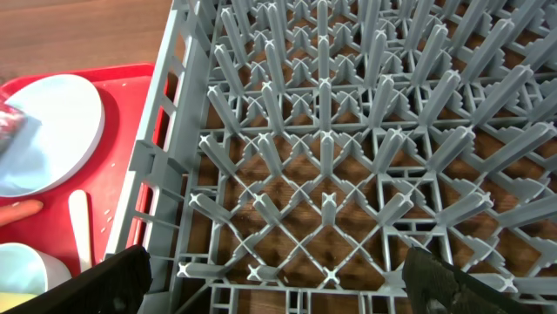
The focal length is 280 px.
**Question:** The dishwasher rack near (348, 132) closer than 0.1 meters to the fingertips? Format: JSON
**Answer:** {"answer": false}

